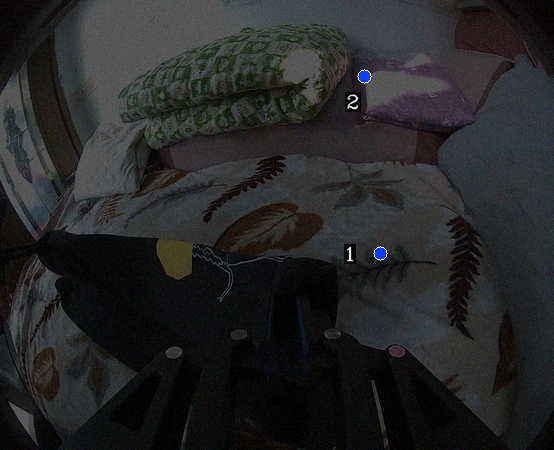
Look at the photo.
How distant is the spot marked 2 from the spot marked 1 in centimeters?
38.4 centimetres.
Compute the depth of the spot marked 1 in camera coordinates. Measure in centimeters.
24.6 centimetres.
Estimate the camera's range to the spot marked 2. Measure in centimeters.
33.7 centimetres.
